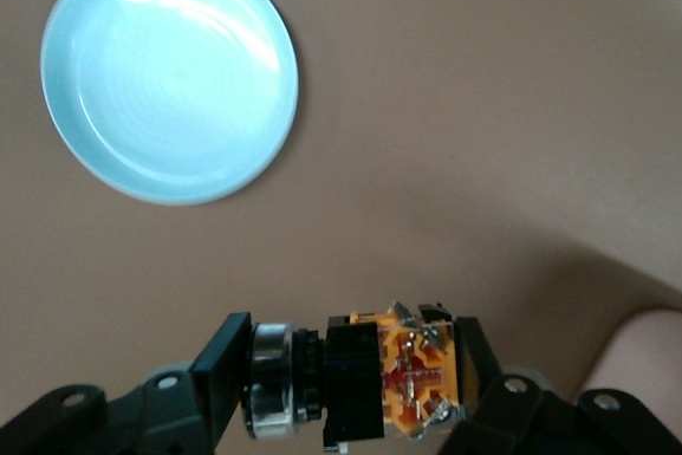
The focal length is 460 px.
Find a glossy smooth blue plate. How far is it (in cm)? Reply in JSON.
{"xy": [170, 75], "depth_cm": 34.2}
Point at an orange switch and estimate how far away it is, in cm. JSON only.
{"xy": [375, 381], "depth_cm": 13.2}
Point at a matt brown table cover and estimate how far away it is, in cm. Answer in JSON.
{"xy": [532, 65], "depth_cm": 36.4}
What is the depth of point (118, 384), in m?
0.380
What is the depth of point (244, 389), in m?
0.136
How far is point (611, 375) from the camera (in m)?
0.376
